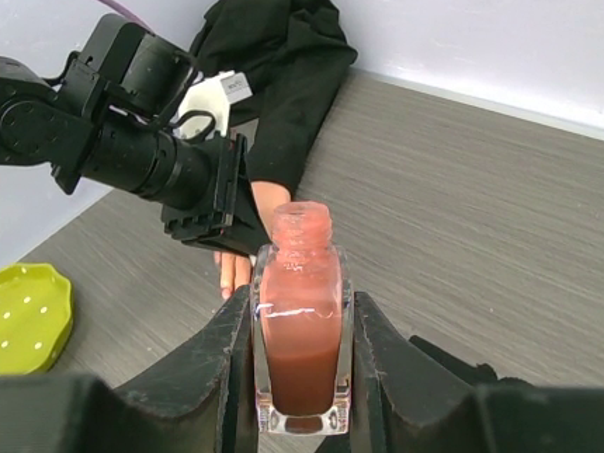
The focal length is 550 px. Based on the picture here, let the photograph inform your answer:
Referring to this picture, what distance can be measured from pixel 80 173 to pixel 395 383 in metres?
0.367

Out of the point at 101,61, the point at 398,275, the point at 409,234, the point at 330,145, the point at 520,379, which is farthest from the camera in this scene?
the point at 330,145

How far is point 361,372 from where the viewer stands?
98 millimetres

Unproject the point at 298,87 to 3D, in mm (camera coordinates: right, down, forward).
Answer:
(-4, -191, 761)

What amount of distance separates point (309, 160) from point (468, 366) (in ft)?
1.145

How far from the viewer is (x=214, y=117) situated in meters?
0.495

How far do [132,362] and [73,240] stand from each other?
23.5 cm

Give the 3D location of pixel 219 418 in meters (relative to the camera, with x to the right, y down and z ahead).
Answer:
(-0.011, 0.026, 0.073)

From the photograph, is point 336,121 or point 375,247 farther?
point 336,121

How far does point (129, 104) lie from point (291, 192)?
0.266 m

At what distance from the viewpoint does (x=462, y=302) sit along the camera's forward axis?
1.636 ft

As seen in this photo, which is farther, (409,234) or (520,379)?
(409,234)

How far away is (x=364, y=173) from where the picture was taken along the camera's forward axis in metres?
0.660

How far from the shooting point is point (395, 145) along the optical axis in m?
0.683

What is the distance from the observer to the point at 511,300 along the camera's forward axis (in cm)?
48.6

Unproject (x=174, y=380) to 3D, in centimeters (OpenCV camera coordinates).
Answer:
(-1.9, 2.3, 8.3)

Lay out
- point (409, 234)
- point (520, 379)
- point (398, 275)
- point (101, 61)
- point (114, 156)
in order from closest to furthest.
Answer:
point (101, 61) < point (114, 156) < point (520, 379) < point (398, 275) < point (409, 234)

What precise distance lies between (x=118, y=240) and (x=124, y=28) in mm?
353

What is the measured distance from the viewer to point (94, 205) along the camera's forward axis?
74.7 centimetres

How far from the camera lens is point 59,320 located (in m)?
0.590

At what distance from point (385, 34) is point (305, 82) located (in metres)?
0.138

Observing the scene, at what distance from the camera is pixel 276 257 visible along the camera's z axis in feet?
0.375

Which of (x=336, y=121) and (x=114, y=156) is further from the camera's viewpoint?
(x=336, y=121)
